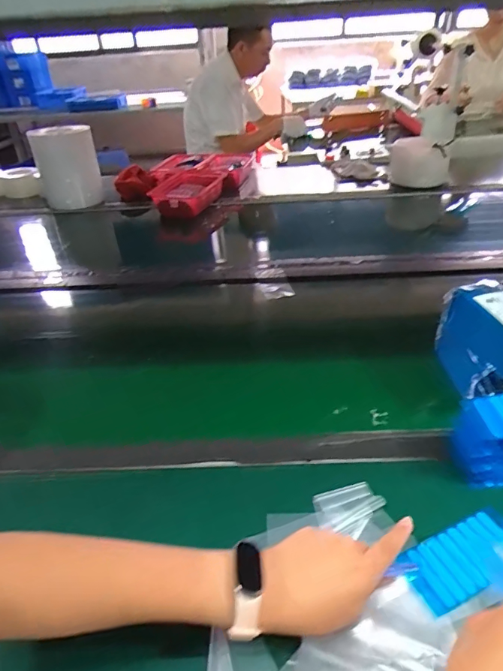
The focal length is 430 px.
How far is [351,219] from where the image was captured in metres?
1.344

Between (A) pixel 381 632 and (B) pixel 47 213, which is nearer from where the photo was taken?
(A) pixel 381 632

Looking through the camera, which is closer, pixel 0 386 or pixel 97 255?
pixel 0 386

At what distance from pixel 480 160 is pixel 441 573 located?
1.652 m

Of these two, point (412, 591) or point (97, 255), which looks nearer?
point (412, 591)

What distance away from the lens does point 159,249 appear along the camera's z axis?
1.214 meters

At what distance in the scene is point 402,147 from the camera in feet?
4.124

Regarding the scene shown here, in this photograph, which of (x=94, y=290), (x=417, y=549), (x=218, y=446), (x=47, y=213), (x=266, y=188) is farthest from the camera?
(x=266, y=188)

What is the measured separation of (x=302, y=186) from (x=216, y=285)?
35.05 inches

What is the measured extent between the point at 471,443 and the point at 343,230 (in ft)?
3.391

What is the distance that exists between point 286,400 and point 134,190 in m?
0.908

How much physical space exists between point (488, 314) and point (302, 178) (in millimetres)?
1203

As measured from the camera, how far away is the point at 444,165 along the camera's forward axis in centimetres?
123.2

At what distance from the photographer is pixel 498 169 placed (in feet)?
5.426

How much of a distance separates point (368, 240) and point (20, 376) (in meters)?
1.092

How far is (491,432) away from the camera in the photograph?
16.57 inches

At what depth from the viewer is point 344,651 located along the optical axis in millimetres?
338

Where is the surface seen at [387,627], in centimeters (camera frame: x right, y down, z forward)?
(11.0, 23.6, 35.1)

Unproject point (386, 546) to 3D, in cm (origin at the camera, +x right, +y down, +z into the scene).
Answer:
(11.6, 18.1, 37.3)

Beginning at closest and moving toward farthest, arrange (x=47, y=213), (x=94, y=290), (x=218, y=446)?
(x=218, y=446) → (x=94, y=290) → (x=47, y=213)

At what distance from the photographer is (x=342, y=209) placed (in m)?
1.324

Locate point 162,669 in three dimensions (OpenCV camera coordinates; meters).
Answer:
(-0.069, 0.259, 0.338)

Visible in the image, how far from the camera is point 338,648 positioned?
1.114 ft
